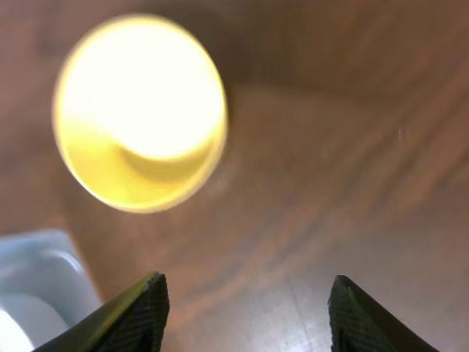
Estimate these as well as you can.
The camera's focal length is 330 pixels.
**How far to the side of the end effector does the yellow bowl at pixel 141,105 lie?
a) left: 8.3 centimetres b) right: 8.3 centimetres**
a

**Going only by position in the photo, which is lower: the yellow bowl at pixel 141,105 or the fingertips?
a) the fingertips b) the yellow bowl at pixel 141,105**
a

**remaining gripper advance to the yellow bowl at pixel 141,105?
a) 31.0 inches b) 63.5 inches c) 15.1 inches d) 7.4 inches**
d

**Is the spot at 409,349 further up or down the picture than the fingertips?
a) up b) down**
b

